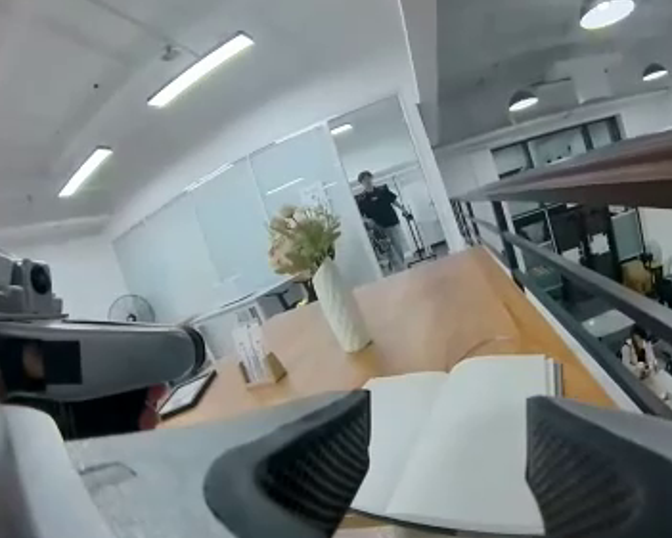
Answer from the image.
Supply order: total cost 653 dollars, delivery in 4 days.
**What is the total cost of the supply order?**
The total cost of the supply order is 653 dollars.

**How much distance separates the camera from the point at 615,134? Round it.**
roughly 389 cm

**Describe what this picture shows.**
A robot gripper is held over a wooden table with an open book, a vase of flowers and a small stand on it, in an office where a person stands in the background.

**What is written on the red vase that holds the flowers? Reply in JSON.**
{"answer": null, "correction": "The vase holding the flowers is white, not red, and no writing can be seen on it."}

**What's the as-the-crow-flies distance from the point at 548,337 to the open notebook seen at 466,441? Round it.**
roughly 20 cm

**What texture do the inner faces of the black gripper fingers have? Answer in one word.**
Ridged

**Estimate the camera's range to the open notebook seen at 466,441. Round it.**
roughly 25 cm

